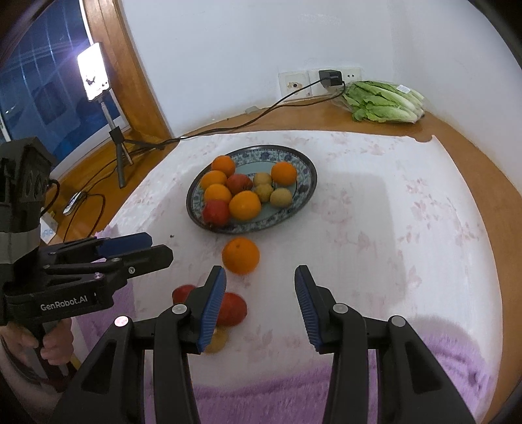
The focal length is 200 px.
Q: From the camera's viewpoint, does the wall socket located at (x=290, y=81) sit closer or farther than the orange located at (x=240, y=255)?
A: farther
Q: Does the orange located at (x=240, y=255) come in narrower than 1 cm? Reply YES or NO.
A: NO.
Q: Looking at the plate located at (x=254, y=159), would the wall socket have to come closer to the camera or go farther from it to end up there?
A: closer
Q: Judging by the image, which way, down or up, should the orange located at (x=240, y=255) go to reach the plate located at (x=254, y=159)?
A: up
Q: in the photo, does the plate located at (x=254, y=159) have to go down or up to get to the wall socket?
A: up
